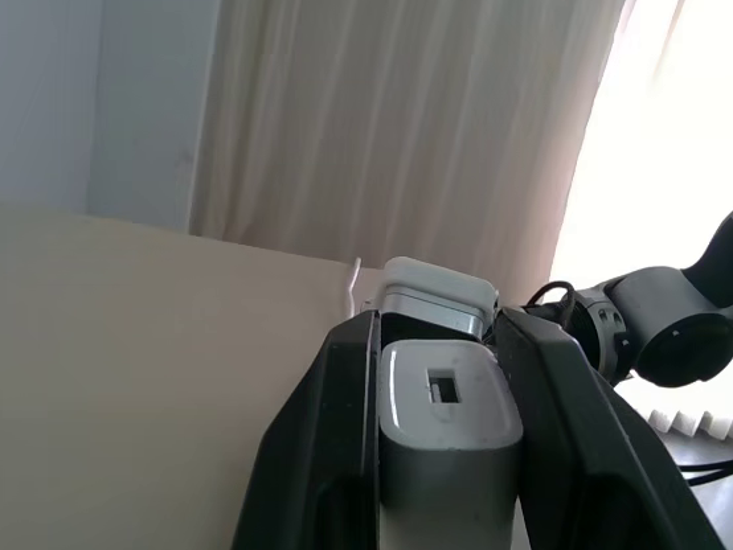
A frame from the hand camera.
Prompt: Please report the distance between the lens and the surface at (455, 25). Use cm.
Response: 120.3

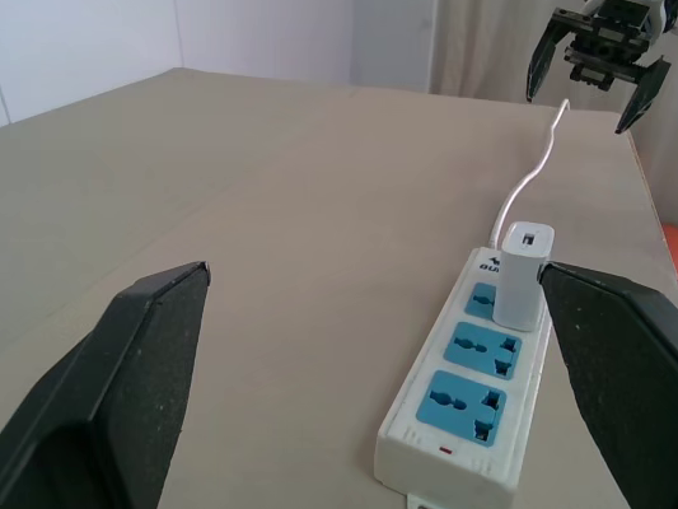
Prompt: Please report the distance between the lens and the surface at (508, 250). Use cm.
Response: 25.5

